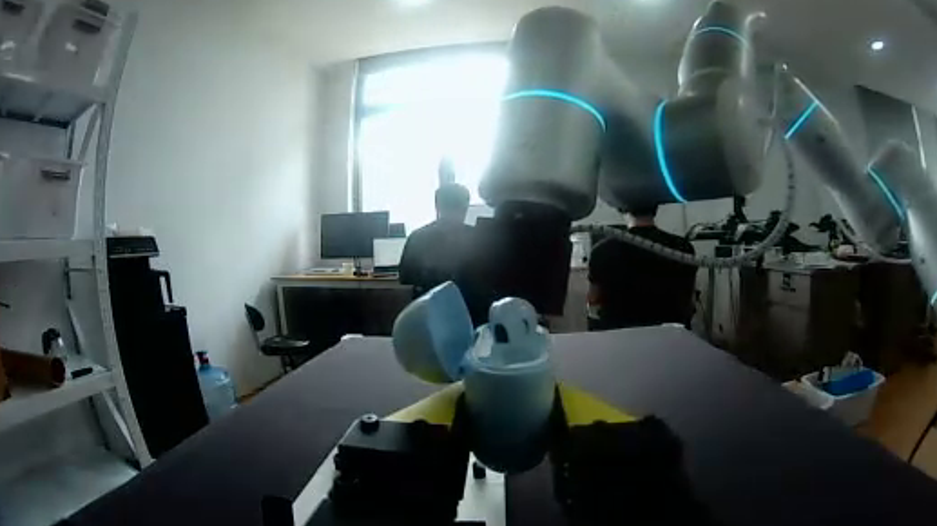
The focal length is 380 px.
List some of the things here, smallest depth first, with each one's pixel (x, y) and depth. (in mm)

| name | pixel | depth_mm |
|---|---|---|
| blue water bottle | [218, 392] | 1240 |
| black office chair | [290, 350] | 1668 |
| computer monitor | [343, 236] | 2521 |

